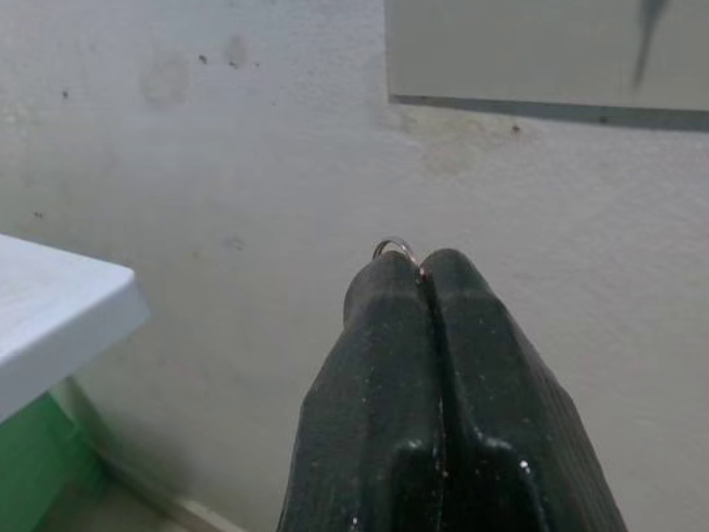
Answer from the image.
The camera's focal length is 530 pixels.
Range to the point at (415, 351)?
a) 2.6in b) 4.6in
a
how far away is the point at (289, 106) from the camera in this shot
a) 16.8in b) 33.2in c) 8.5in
a
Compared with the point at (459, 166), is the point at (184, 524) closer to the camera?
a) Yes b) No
b
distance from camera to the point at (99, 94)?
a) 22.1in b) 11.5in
a
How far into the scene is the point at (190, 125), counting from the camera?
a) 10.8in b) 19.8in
b
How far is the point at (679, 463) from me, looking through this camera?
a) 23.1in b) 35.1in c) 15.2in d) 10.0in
c
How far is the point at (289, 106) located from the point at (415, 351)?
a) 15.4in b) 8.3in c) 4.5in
a
